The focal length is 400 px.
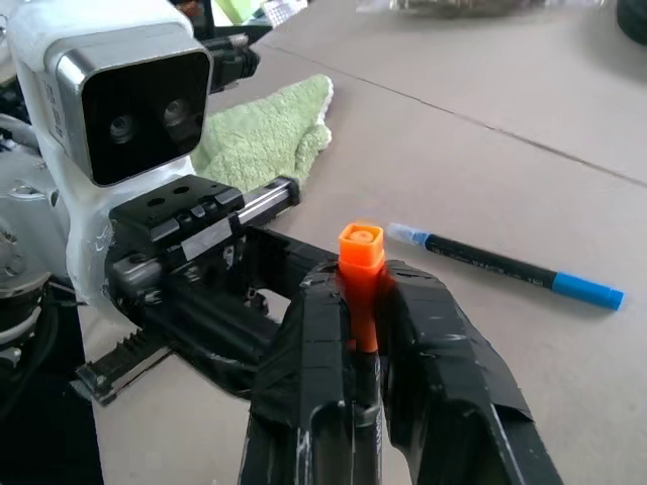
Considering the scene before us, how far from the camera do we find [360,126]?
38.9cm

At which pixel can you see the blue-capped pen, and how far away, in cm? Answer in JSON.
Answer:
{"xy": [504, 271], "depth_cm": 23.2}

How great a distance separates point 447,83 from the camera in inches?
14.78

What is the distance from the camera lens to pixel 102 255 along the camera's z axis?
0.140 metres

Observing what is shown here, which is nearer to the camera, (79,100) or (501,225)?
(79,100)

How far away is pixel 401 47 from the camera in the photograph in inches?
17.72

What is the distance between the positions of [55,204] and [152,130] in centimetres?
8.0

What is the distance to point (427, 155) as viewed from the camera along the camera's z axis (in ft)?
1.069

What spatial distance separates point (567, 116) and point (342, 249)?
287 mm

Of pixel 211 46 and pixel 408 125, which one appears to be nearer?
pixel 211 46

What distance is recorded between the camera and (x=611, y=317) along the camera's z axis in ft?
0.662

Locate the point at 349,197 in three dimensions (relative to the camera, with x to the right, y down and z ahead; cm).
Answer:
(2.5, -3.9, 33.1)

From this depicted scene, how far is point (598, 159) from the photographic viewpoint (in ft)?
0.852

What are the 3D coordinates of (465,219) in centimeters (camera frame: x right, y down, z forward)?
(10.0, -1.7, 27.1)

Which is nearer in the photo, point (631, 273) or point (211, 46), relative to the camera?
point (211, 46)

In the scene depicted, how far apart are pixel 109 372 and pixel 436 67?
397mm

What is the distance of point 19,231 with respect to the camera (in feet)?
0.602

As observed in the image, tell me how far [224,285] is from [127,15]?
8.8cm
